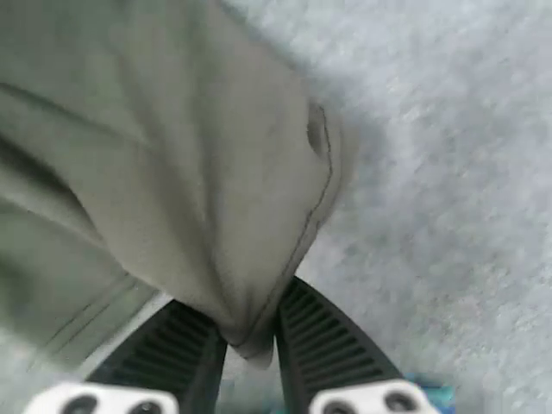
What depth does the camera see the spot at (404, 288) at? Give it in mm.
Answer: 223 millimeters
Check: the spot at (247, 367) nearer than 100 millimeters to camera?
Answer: nope
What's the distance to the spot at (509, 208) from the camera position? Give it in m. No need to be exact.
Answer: 0.22 meters
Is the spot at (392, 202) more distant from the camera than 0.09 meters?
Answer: yep
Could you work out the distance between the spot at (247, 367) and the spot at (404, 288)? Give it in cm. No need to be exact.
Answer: 10 centimeters
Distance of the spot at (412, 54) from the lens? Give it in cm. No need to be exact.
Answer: 18 centimeters
